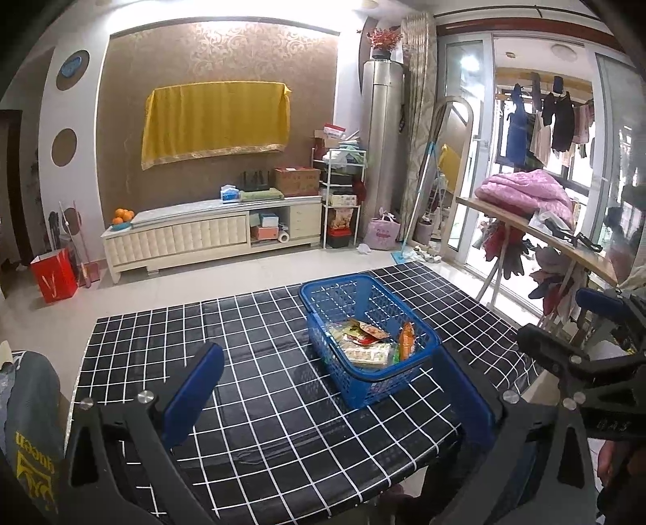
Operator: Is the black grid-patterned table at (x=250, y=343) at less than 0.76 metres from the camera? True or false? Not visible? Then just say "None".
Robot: True.
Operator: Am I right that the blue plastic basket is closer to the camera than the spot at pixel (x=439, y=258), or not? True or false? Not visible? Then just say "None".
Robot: True.
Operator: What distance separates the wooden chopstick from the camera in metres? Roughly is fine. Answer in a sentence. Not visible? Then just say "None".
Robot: None
